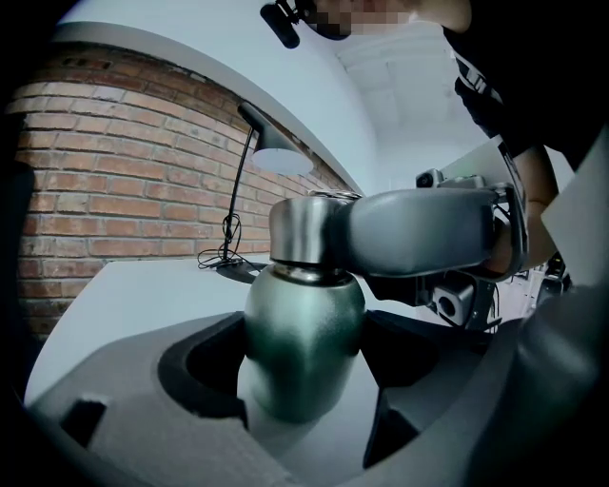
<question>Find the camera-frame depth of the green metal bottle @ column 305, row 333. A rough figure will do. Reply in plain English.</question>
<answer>Somewhere near 7 cm.</answer>
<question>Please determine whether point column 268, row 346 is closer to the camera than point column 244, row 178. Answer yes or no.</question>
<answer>yes</answer>
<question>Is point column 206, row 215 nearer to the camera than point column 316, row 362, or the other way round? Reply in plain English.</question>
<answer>Pretty sure it's point column 316, row 362.</answer>
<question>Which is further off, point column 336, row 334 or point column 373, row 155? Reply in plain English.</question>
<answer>Point column 373, row 155 is more distant.</answer>
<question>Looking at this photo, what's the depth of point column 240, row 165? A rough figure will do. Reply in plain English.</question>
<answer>I'd say 34 cm.</answer>
